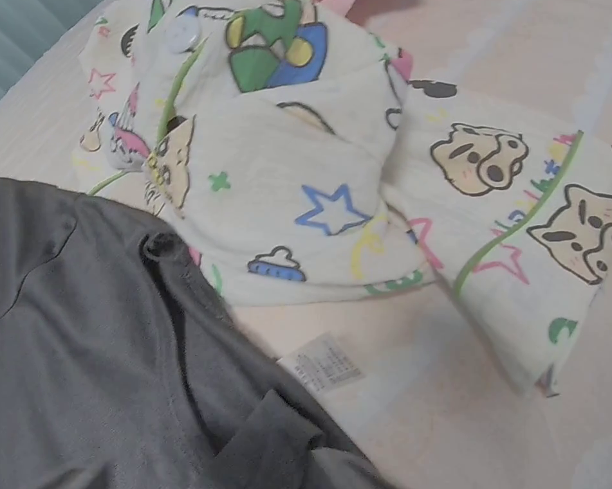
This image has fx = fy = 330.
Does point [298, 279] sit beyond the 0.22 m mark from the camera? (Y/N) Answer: N
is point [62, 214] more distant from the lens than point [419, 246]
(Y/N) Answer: Y
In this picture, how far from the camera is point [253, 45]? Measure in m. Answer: 0.112 m
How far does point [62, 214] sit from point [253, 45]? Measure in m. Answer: 0.195 m
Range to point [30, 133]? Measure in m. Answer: 0.385 m
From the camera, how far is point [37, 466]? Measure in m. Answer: 0.116 m
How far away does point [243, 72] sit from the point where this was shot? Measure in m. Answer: 0.116 m
